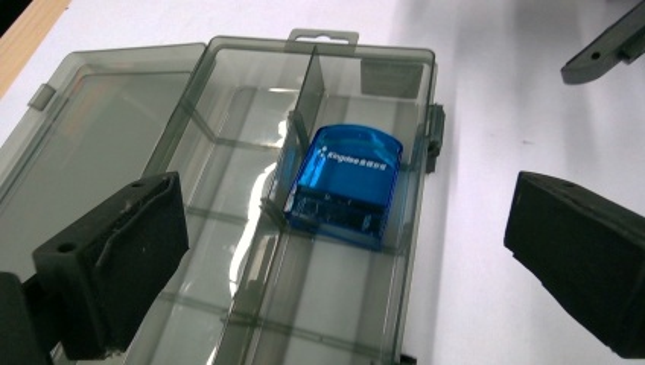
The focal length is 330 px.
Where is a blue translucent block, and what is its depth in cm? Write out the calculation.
Pixel: (339, 201)
Edge pixels: (331, 234), (360, 127)
Size in the image = √((360 - 331)² + (234 - 127)²) = 111 px
True size ≈ 5.9 cm
Distance = focal length · true size / size in the image = 330 · 5.9 / 111 = 17.5 cm
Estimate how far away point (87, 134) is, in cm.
23.2
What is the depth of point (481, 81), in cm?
20.8
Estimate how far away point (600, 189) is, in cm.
16.9
